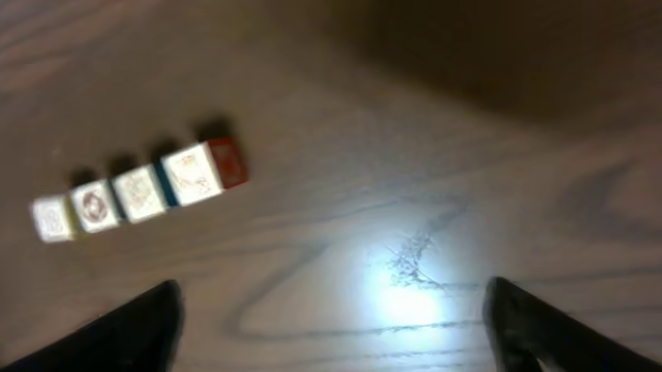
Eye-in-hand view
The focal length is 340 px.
In this picture, how far from the camera is point column 434, row 324 (meters)? Round it.
Answer: ~0.20 m
Along the viewing direction, how far away is point column 32, row 51 (meters)? Round it.
Answer: ~0.25 m
Now determine: point column 523, row 355 or point column 264, row 184, which is farther from the camera?
Answer: point column 264, row 184
